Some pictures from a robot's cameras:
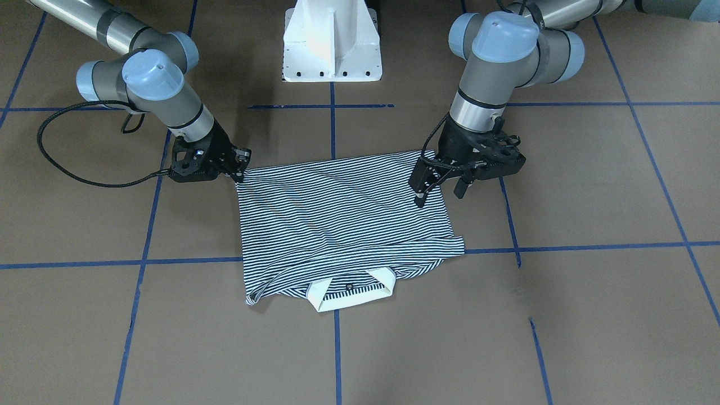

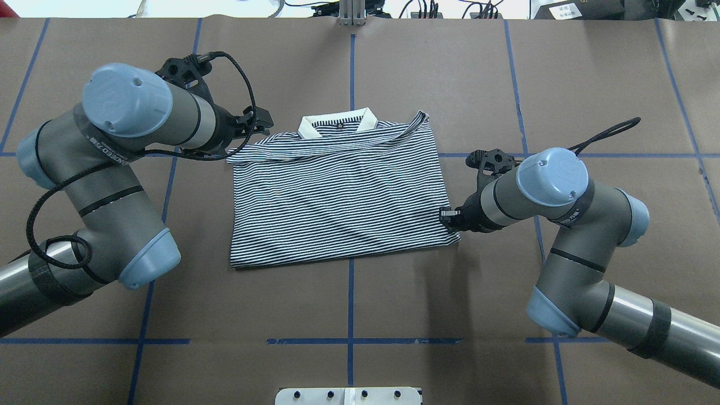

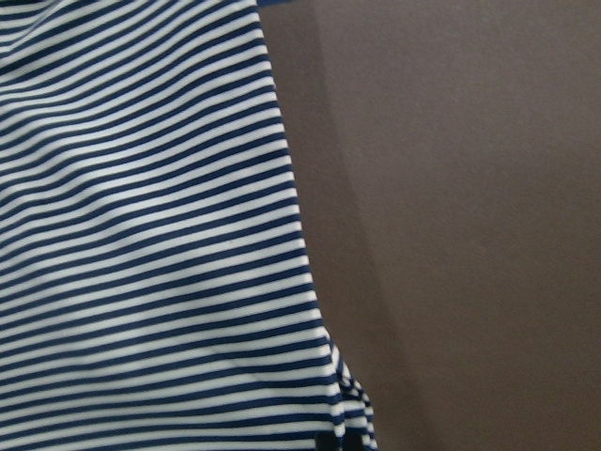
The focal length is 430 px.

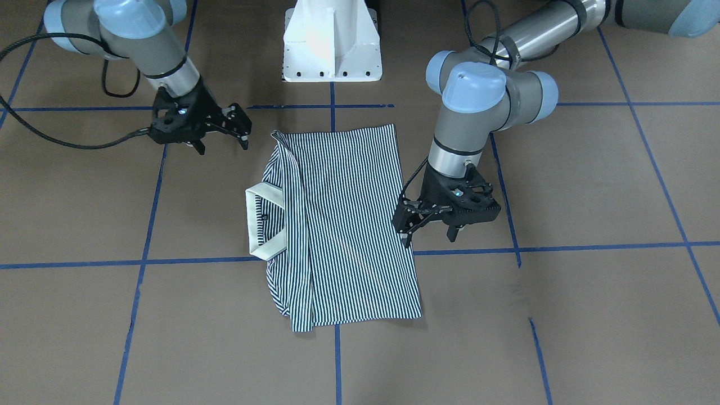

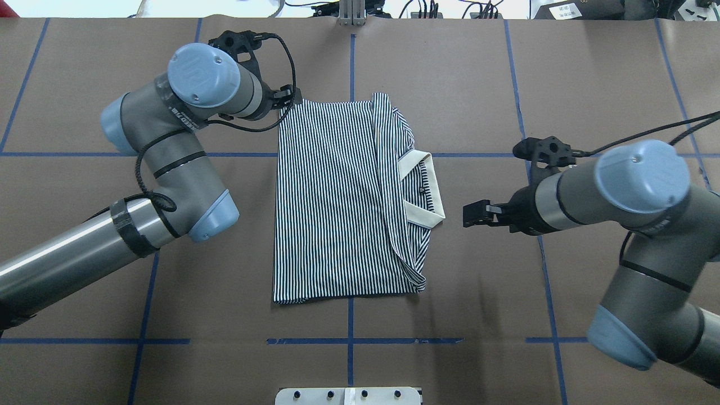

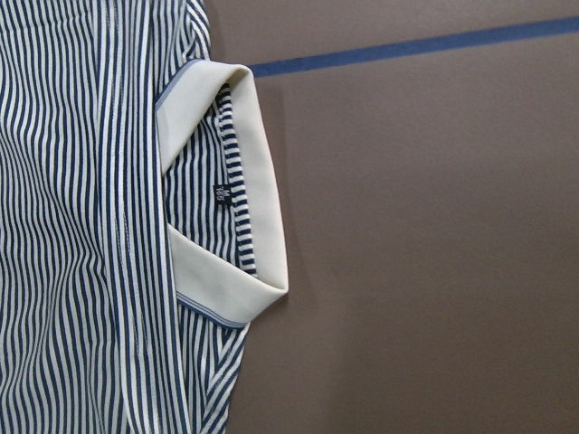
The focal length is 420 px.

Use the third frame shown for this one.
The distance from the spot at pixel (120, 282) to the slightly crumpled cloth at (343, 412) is 10.7 cm.
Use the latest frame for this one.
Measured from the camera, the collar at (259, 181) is 28.3 cm away.
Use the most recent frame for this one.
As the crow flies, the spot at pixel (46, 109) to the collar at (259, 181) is 19.6 cm.
